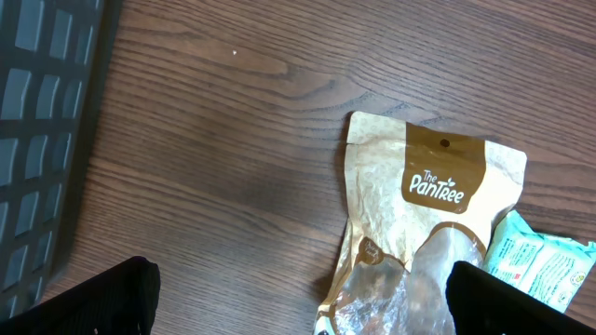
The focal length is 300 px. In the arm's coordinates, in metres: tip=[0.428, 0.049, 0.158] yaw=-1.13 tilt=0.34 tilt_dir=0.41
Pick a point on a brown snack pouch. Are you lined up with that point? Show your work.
Brown snack pouch: pixel (435, 181)
Going straight down, the gripper lands at: (295, 185)
Error right in the picture ≈ 0.105 m
Error up in the picture ≈ 0.010 m
Picture right, in the arm's axes = (cos(yaw), sin(yaw)) = (cos(-1.13), sin(-1.13)) = (0.427, -0.904)
Picture up, in the arm's axes = (-sin(yaw), cos(yaw)) = (0.904, 0.427)
Move = error right × picture right + error up × picture up = 0.105 × (0.427, -0.904) + 0.010 × (0.904, 0.427) = (0.054, -0.091) m
Goal = tip + move = (0.428, 0.049) + (0.054, -0.091) = (0.482, -0.042) m
Distance to move = √(0.054² + (-0.091)²) = 0.106 m
Lined up (within 0.02 m)? 0.106 ≥ 0.02, so no
